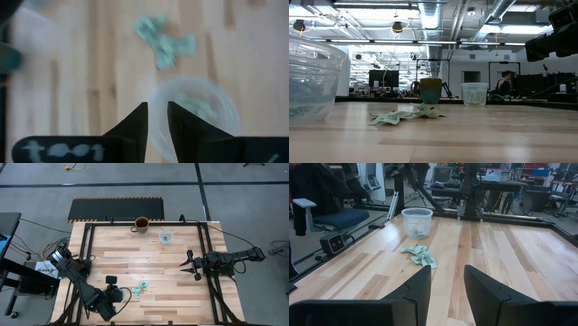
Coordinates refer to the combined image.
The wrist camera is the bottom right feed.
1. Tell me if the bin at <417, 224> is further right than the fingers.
no
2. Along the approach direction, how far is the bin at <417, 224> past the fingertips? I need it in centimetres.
36.7
